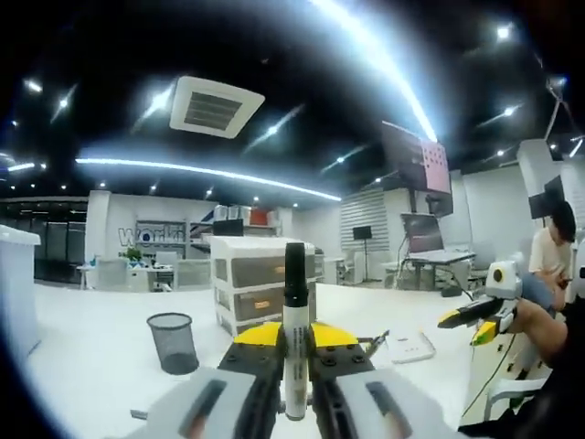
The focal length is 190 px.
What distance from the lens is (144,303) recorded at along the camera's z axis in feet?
1.944

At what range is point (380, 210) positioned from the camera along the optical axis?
16.494 ft

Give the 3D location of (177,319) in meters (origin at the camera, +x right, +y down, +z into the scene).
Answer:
(-0.223, 0.165, 0.285)

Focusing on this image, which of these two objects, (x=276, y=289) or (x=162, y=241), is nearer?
(x=276, y=289)

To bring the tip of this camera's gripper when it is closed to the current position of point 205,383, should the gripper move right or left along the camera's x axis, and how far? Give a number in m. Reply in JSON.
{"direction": "left", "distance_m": 0.029}

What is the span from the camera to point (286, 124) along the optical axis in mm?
2533

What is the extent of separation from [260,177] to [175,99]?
2.886 meters

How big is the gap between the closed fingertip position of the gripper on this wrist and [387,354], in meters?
0.310

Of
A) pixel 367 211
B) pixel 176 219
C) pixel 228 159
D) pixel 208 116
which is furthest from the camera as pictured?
pixel 367 211

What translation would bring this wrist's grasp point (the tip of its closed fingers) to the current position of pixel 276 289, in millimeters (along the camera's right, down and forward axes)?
(-41, 75, 281)

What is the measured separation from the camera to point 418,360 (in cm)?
23.8

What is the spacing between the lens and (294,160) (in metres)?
3.642

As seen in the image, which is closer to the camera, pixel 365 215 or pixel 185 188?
pixel 185 188

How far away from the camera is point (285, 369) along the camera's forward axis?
90 millimetres

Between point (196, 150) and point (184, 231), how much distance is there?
2.457 metres

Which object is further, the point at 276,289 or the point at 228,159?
the point at 228,159

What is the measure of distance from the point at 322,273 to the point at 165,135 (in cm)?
405.0

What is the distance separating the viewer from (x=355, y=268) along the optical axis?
15.311 ft

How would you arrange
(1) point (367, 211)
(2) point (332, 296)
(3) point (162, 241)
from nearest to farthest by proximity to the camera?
(2) point (332, 296) → (3) point (162, 241) → (1) point (367, 211)

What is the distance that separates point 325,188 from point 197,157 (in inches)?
134.50

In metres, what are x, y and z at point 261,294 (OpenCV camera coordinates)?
(-0.072, 0.129, 0.381)

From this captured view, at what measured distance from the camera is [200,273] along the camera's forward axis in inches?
74.46

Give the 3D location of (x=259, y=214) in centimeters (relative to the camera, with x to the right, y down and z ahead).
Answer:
(-114.3, -52.4, 582.9)

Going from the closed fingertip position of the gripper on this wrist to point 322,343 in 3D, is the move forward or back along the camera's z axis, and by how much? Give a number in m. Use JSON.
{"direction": "back", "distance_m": 0.047}

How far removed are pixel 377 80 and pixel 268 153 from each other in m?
2.274

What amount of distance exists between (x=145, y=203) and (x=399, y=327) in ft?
18.595

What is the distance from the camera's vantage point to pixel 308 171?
4167 millimetres
